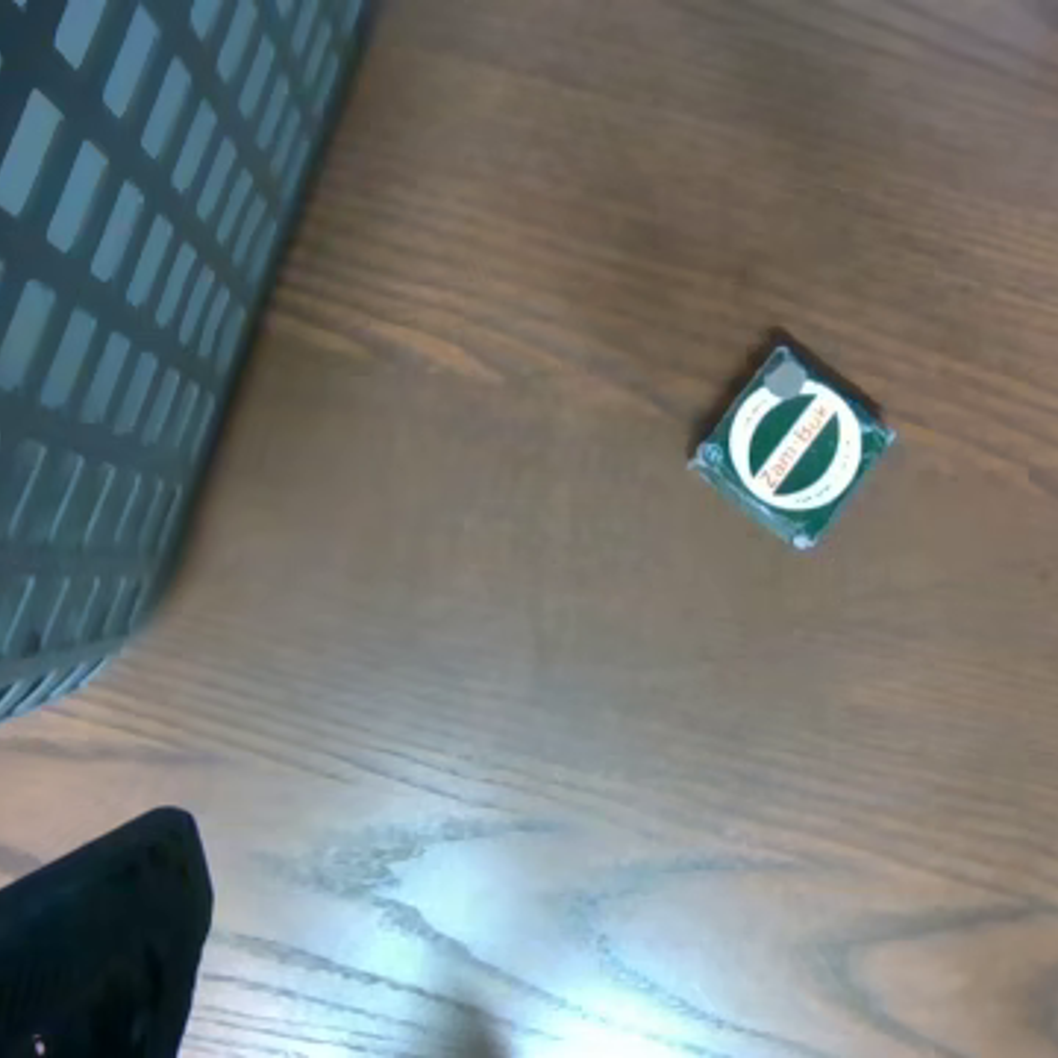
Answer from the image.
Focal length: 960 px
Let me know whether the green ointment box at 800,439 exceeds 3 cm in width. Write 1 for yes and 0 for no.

1

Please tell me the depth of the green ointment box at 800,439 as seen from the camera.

approx. 40.5 cm

